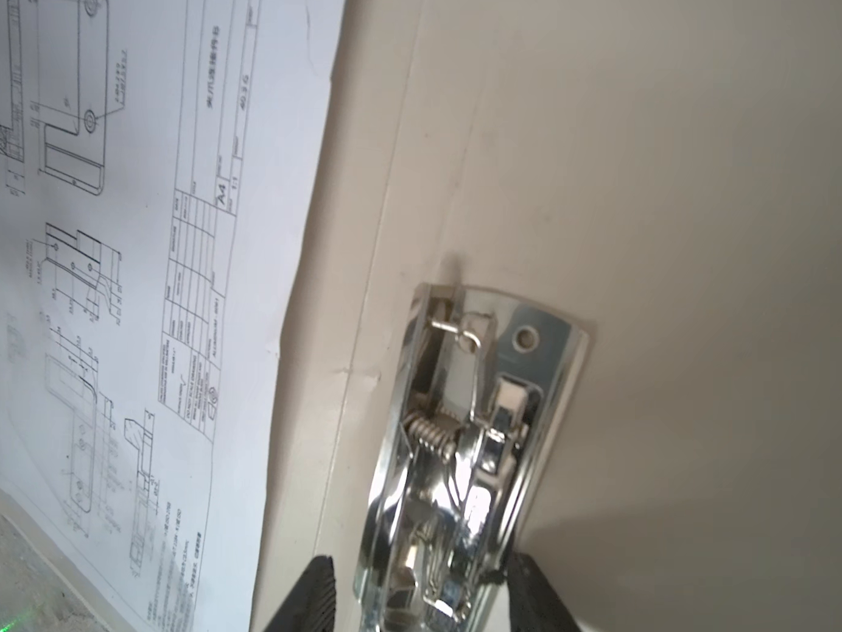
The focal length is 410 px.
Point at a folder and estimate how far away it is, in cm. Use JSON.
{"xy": [742, 205], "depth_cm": 7.4}
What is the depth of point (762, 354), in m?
0.08
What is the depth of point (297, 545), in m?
0.14
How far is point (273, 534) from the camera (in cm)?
14.3
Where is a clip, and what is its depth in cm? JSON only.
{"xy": [463, 470], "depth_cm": 10.0}
